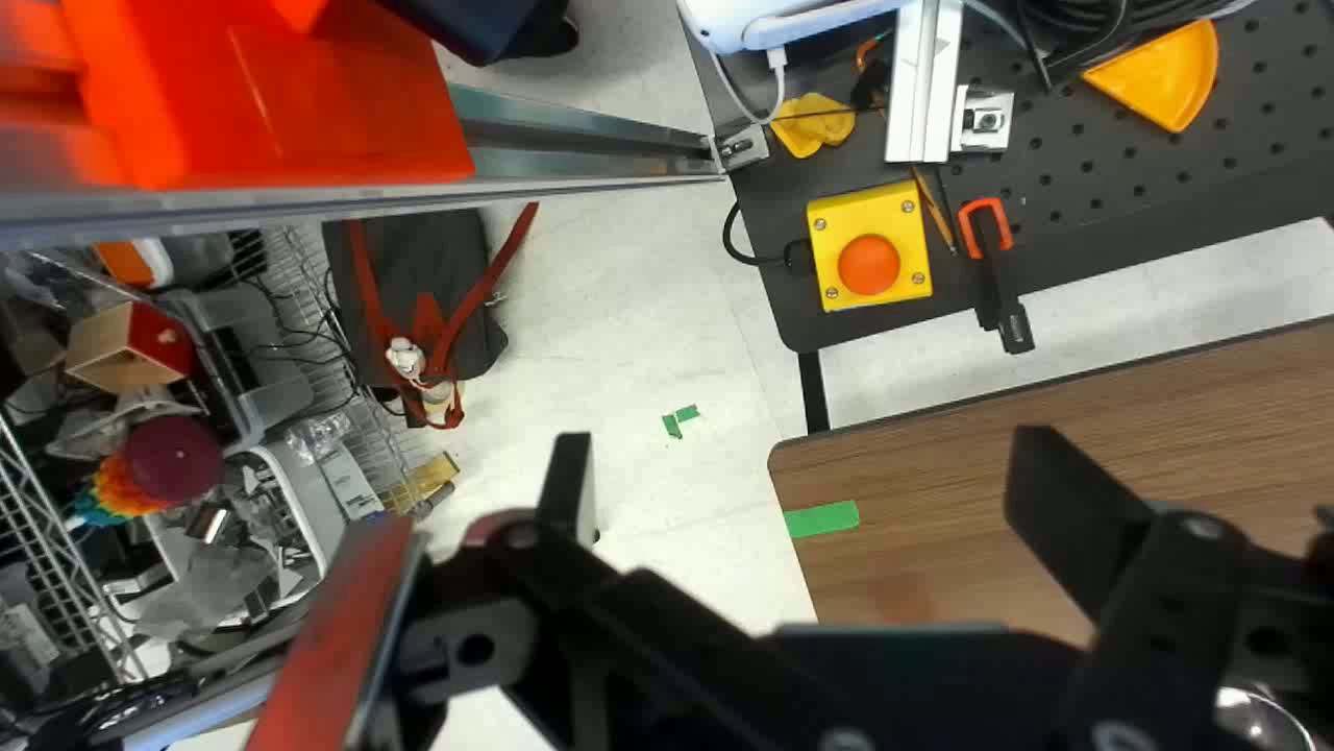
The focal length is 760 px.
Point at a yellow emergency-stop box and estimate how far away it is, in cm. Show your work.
Position in the image: (868, 256)
Edge pixels: (814, 256), (924, 237)
Apparent size = √((924 - 814)² + (256 - 237)²) = 112 px
Real size ≈ 7.4 cm
Depth = focal length × real size / apparent size = 760 × 7.4 / 112 = 50.2 cm
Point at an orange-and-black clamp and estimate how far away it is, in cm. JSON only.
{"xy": [996, 283], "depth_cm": 53.0}
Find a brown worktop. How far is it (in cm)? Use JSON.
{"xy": [938, 469], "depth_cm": 61.0}
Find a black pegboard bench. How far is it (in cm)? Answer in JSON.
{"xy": [1145, 199], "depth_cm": 51.4}
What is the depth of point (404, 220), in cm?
132.0
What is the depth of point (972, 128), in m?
0.518
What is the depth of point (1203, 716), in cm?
7.3
